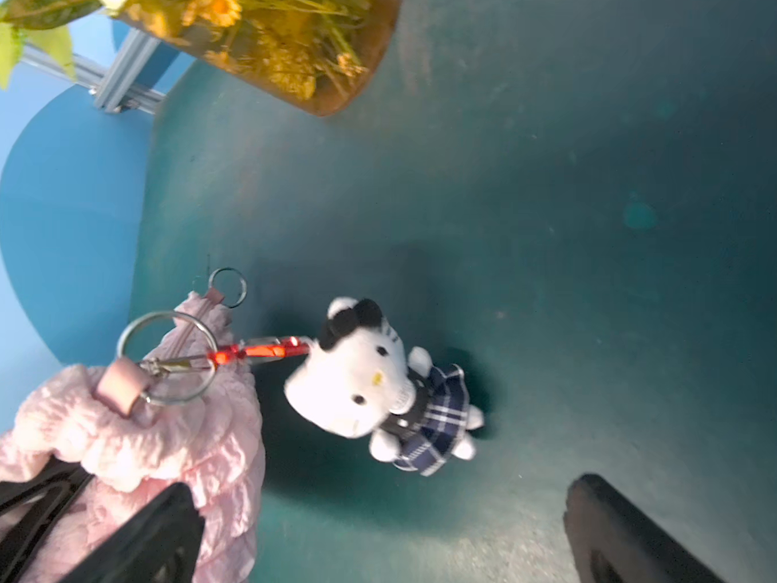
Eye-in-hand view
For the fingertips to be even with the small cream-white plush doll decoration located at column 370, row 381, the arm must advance 3.5 in.
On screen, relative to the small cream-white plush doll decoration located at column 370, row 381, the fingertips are lower.
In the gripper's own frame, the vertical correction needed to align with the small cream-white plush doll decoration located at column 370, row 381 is 1.4 in down.
